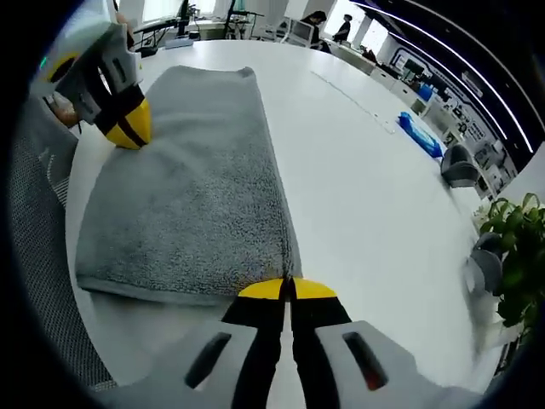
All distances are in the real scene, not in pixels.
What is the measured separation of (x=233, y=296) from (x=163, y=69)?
1.521ft

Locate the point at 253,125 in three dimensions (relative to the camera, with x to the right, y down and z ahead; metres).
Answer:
(-0.033, -0.083, 0.191)

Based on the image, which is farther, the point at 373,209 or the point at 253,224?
the point at 373,209

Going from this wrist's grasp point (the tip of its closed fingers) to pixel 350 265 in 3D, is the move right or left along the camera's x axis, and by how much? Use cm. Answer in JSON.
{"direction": "right", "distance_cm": 4.9}

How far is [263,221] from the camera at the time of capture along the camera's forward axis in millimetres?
132

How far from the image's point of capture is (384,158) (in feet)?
0.848

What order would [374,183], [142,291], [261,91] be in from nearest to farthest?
[142,291], [374,183], [261,91]

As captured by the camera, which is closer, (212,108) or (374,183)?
(212,108)

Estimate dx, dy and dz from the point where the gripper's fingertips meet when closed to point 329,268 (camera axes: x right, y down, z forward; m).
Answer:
(0.028, 0.003, 0.010)

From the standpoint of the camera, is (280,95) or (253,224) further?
(280,95)

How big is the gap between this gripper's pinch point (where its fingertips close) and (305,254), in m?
0.017

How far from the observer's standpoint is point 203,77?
23.1 cm

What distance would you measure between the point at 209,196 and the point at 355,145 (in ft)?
0.721

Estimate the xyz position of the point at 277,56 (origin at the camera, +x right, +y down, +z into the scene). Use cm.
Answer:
(-1.7, -45.9, 44.9)

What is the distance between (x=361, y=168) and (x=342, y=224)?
0.099 m

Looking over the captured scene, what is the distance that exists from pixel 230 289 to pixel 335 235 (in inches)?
3.97

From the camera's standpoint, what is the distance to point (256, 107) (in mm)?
214

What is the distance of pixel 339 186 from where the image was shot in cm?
19.1

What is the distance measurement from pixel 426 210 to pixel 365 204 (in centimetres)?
14.8

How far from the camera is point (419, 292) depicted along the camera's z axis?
0.473ft

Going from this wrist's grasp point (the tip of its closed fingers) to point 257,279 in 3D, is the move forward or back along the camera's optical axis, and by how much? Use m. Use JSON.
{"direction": "back", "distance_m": 0.018}

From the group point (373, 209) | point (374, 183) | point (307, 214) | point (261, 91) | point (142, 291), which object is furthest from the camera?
point (261, 91)

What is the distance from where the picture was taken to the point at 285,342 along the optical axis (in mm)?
98

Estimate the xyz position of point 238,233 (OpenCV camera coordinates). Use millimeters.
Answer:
(-31, 24, 122)

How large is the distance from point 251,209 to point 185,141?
9.9cm

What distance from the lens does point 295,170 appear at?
0.602 ft

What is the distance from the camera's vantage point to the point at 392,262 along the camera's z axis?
0.514 feet
